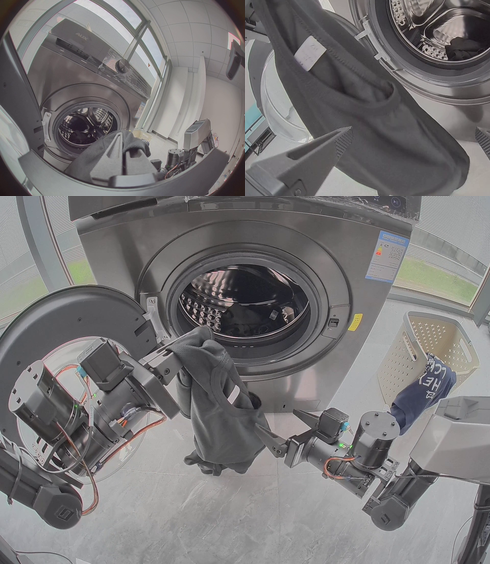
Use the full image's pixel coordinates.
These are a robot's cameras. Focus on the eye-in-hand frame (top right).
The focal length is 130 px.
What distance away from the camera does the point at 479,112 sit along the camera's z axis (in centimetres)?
26.5

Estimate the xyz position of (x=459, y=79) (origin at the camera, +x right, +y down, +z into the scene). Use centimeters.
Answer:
(20.4, -3.3, 24.6)

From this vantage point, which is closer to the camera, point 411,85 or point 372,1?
point 372,1

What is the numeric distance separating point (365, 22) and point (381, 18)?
0.052 m

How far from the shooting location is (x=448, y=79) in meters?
0.272

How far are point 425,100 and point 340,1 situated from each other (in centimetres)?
40.2

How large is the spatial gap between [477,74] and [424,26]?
0.396m

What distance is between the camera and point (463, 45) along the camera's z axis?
0.278 m

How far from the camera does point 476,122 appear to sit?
0.988 feet

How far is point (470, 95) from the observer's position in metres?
0.256

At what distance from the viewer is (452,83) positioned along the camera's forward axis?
26.7cm

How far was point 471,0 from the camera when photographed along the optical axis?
260mm

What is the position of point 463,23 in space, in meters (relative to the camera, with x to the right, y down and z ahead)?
(0.350, -0.270, 0.345)

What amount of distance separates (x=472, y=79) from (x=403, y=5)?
1.499 ft

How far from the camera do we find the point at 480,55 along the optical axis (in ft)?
0.727

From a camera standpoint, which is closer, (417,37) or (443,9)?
(443,9)

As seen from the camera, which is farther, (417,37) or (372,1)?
(417,37)
